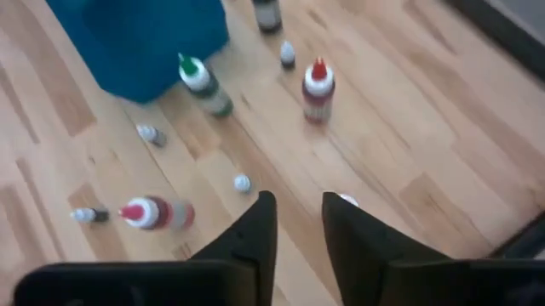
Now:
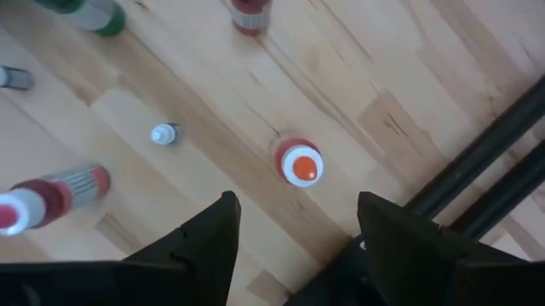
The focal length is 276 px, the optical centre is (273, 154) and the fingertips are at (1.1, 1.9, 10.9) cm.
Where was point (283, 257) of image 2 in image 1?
out of view
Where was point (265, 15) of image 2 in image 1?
[326, 110]
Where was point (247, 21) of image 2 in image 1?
[313, 113]
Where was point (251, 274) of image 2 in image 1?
out of view
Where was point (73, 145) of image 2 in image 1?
[177, 188]
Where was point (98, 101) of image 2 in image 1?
[202, 159]
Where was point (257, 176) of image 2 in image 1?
[306, 230]
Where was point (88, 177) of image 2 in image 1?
[183, 207]
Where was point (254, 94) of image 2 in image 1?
[313, 167]
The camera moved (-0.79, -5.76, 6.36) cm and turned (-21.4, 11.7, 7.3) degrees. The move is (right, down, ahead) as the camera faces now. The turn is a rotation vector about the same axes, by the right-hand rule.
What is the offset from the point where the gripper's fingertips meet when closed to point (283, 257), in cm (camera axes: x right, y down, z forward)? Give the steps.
Match in image 1: out of view, so can't triangulate
Estimated depth ≈ 29.5 cm
Right of the camera = (x − centre x) × depth ÷ focal length = (283 − 273) × 29.5 ÷ 276 = 1.1 cm
Down from the camera = (y − centre y) × depth ÷ focal length = (257 − 154) × 29.5 ÷ 276 = 11.0 cm
From the fingertips = (right, down, depth) − fingertips = (1.1, 11.0, 29.5) − (1.1, 1.9, 10.9) = (0.0, 9.1, 18.6) cm
Would closing now pinch that exact spot? no
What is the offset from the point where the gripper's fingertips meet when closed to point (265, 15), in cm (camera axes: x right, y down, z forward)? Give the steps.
Match in image 1: (326, 110)
Lens distortion: small
Corrected for the turn = (326, 110) rotated by (21.4, -11.7, -7.3) degrees = (258, -10)
Shift in y = -10 − 15 = -25 px
Pixels from centre = -10 − 154 = -164 px
Depth = (focal length × move down − pixels from centre × move ahead) ÷ shift = (276 × (-5.76) − (-164) × 6.36) ÷ (-25) = (-1589.76 − (-1043.04)) ÷ (-25) = -546.72 ÷ (-25) = 21.9 cm
Right of the camera = (x − centre x) × depth ÷ focal length = (265 − 273) × 21.9 ÷ 276 = -0.6 cm
Down from the camera = (y − centre y) × depth ÷ focal length = (15 − 154) × 21.9 ÷ 276 = -11.0 cm
From the fingertips = (right, down, depth) − fingertips = (-0.6, -11.0, 21.9) − (1.1, 1.9, 10.9) = (-1.7, -12.9, 11.0) cm
Would closing now pinch that exact spot? no
